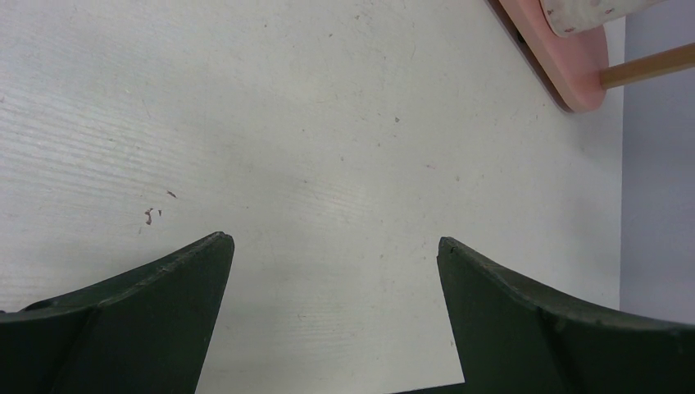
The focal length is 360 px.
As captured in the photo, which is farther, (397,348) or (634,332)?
(397,348)

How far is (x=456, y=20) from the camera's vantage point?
1.166ft

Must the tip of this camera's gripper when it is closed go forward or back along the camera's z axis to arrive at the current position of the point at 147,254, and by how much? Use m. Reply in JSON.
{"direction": "forward", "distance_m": 0.035}

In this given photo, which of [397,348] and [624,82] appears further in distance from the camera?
[624,82]

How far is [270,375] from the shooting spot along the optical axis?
22.2 cm

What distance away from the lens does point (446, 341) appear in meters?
0.326

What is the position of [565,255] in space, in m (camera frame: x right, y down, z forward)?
(0.306, 0.075, 0.487)

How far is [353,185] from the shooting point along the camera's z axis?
268mm

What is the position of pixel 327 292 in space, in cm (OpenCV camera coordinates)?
(-1.3, 6.4, 25.0)

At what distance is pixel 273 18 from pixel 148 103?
0.101 meters

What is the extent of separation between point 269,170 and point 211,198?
4.1 cm

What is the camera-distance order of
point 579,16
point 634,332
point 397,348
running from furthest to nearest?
point 579,16
point 397,348
point 634,332

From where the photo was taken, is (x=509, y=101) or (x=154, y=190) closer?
(x=154, y=190)

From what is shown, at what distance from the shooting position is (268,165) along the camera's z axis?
0.227 m

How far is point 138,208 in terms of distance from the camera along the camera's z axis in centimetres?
18.3

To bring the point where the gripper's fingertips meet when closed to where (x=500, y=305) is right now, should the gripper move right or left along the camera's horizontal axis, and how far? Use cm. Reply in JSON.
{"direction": "right", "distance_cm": 4.4}

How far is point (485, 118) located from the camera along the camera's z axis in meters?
0.380

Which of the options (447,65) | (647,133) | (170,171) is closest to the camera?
(170,171)

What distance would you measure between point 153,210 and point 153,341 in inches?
4.51

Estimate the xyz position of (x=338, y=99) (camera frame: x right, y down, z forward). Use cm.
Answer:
(-0.5, -7.5, 26.3)

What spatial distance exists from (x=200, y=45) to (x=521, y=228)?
0.381 meters

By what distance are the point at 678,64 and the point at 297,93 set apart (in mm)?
508

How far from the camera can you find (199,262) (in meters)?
0.117

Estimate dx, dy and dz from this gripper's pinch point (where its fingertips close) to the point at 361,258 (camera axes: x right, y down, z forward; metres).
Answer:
(0.017, 0.026, 0.120)

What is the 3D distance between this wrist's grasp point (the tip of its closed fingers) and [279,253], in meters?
0.090

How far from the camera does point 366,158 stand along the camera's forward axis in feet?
0.909

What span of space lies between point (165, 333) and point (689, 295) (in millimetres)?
774
